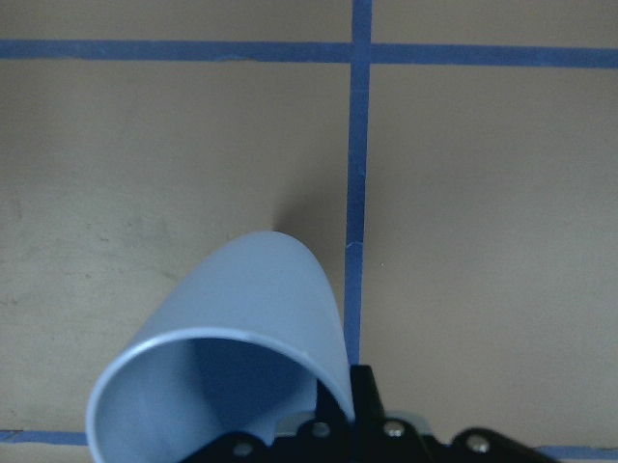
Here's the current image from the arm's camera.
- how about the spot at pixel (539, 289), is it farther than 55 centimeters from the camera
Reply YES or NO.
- NO
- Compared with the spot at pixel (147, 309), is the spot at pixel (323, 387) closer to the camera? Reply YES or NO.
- YES
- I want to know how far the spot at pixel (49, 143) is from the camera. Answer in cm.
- The camera is 24 centimeters from the spot at pixel (49, 143).
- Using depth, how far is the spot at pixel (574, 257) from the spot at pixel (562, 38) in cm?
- My estimate is 12 centimeters.
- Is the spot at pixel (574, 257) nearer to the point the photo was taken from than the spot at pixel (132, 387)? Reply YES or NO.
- NO
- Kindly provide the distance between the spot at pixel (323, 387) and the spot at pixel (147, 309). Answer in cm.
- ~16 centimeters
